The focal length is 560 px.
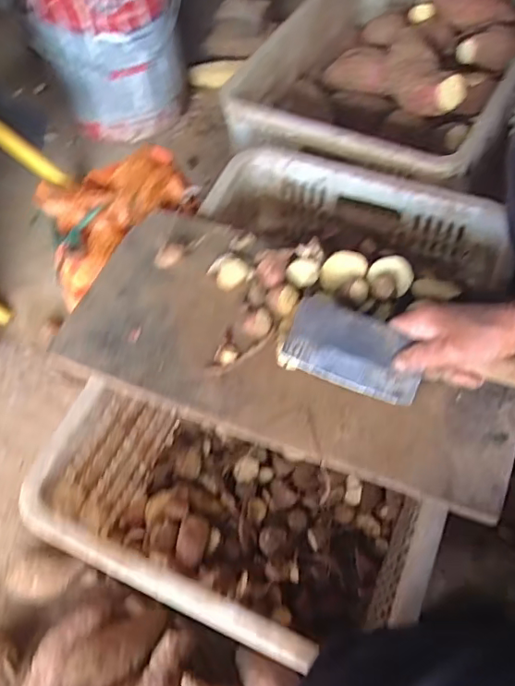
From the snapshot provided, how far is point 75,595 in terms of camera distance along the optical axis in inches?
26.37

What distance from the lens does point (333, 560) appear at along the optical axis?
685 mm

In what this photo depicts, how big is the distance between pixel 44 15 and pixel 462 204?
2.677ft

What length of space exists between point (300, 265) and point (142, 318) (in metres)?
0.175

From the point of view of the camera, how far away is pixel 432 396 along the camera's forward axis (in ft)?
1.711

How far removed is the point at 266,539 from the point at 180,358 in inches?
10.60

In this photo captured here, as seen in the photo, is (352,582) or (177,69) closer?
(352,582)

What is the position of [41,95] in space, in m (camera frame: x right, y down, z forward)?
(-0.487, -0.556, 1.264)

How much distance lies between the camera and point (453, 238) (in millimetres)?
712

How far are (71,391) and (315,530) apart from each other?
1.378ft

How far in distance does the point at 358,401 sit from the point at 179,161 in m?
0.822

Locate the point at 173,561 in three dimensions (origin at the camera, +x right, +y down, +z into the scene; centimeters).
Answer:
(-10.1, 26.3, 66.0)

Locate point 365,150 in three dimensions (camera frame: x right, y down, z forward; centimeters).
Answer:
(14.0, -25.0, 74.1)

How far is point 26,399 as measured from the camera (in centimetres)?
85.6

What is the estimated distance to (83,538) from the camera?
0.484 meters

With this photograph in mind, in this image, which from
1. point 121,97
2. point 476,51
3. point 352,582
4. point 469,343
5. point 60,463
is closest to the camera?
point 469,343

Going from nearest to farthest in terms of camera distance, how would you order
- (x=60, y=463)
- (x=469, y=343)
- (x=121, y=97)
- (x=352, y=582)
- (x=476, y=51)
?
1. (x=469, y=343)
2. (x=60, y=463)
3. (x=352, y=582)
4. (x=476, y=51)
5. (x=121, y=97)

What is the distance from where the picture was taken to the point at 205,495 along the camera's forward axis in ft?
2.373

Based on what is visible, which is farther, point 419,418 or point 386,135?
point 386,135

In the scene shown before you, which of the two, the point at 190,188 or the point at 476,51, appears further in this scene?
the point at 476,51

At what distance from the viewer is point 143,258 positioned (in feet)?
2.046

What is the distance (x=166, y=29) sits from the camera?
42.09 inches

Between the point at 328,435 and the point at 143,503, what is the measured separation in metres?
0.341
